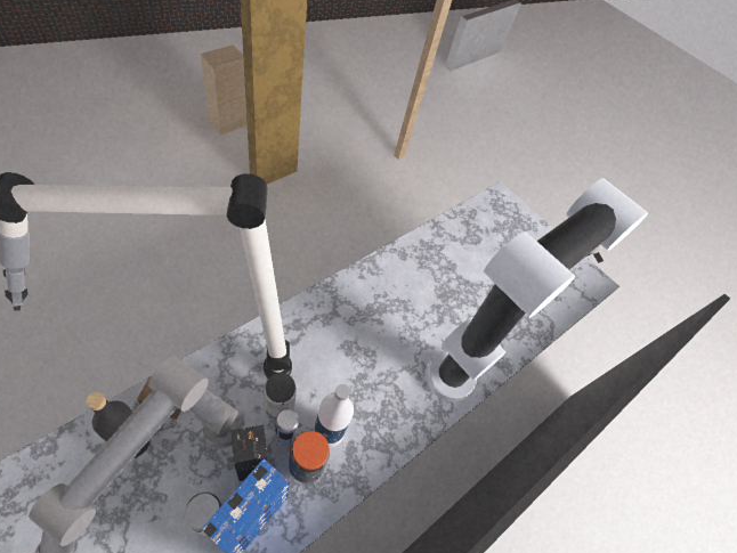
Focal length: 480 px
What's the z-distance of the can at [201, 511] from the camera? Roughly 97.7 centimeters.
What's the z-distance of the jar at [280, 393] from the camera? Roughly 111.3 centimeters.
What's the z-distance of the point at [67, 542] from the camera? Roughly 73.3 centimeters.
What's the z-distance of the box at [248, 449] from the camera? Roughly 98.1 centimeters.
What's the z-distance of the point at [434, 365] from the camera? Roughly 133.5 centimeters.
